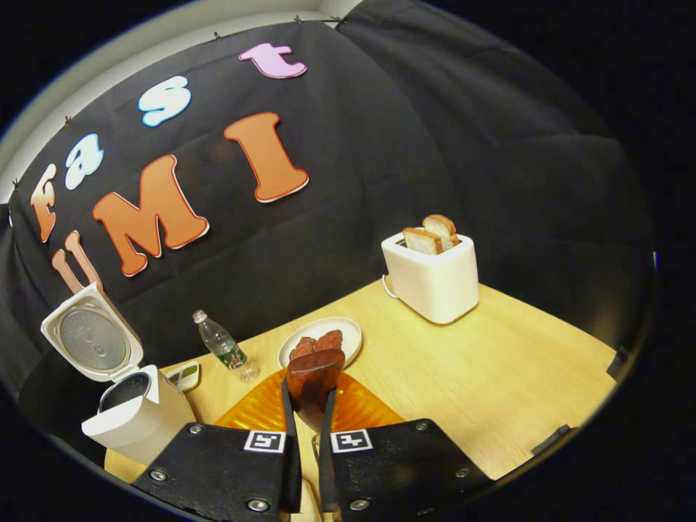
(1) Tell me the distance between the camera and the white plate at pixel column 347, row 330. No need to be exact. Tell me briefly.
Solution: About 54 cm.
(2) Need to know the nearer one: the white toaster at pixel column 433, row 278 or the dark wooden spoon at pixel column 315, row 375. Tell me briefly.
Solution: The dark wooden spoon is closer.
(3) Which is farther from the spot the photo was taken from, the point at column 310, row 249 or the point at column 219, row 354? Tell me briefly.
Solution: That's the point at column 310, row 249.
(4) How far does the little dish at pixel column 186, row 375 lie from the point of view of this shot? No need to be exact. Tell me briefly.
Solution: Roughly 50 cm.
(5) For this image, determine the depth of the point at column 146, row 412. No need to be exact. Tell me briefly.
Solution: 17 cm, roughly.
